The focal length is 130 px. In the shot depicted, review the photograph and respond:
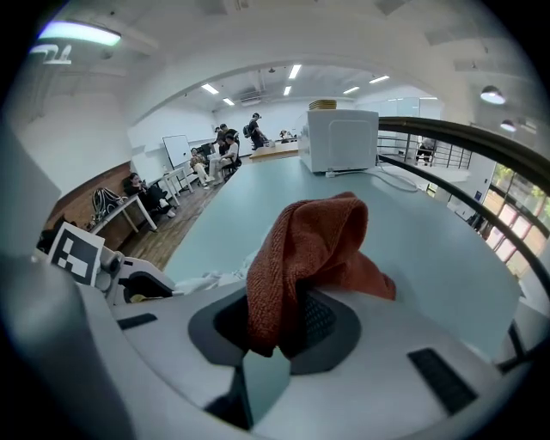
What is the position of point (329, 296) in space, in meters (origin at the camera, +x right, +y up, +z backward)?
(0.031, -0.048, -0.069)

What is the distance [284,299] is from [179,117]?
5.485 m

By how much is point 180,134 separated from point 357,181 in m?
5.070

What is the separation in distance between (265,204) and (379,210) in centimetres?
31.5

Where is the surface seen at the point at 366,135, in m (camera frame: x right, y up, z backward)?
(0.351, 0.320, -0.408)

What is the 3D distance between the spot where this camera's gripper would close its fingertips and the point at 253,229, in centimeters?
20.7

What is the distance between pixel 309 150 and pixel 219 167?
3406mm

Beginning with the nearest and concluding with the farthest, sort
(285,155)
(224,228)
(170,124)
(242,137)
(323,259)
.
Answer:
(323,259) → (224,228) → (285,155) → (170,124) → (242,137)

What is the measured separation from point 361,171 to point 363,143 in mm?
125

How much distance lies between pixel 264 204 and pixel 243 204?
7.5 centimetres

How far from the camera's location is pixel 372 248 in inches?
7.92

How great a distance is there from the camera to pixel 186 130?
11.209ft

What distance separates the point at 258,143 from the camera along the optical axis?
3680 millimetres

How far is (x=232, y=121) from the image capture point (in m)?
4.944

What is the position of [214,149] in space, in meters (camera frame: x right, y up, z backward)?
(-2.169, 2.261, -3.924)

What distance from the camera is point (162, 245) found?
154.5cm

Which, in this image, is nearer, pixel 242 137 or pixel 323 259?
pixel 323 259

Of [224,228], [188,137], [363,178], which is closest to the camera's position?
[224,228]

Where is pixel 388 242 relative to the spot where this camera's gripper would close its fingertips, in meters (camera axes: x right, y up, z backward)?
(0.219, 0.002, -0.096)

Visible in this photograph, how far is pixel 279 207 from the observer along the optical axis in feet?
1.201

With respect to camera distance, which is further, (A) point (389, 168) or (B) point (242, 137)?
(B) point (242, 137)

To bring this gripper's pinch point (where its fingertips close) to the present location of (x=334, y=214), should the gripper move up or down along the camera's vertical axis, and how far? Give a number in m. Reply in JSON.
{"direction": "up", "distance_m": 0.054}

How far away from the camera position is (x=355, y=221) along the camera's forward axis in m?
0.098

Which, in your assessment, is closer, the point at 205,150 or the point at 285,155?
the point at 285,155

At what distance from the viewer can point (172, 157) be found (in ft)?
9.448

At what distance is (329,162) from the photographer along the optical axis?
48.5 centimetres

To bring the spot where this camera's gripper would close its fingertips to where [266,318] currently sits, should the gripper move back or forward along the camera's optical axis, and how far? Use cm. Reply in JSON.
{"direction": "back", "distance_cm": 4.1}
